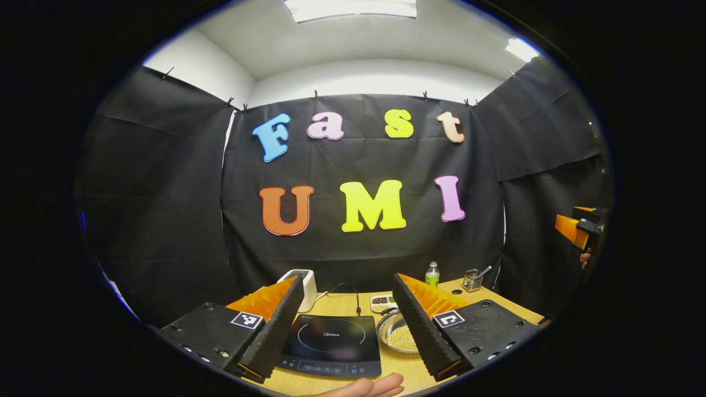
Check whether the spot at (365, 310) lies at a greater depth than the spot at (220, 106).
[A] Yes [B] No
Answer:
B
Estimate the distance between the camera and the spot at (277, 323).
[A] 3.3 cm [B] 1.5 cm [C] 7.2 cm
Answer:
C
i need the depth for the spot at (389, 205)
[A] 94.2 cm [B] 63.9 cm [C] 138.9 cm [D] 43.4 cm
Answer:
A
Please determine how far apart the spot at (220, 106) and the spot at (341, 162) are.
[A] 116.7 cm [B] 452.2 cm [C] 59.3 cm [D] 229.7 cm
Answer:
A
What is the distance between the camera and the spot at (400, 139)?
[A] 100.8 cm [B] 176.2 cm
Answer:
A
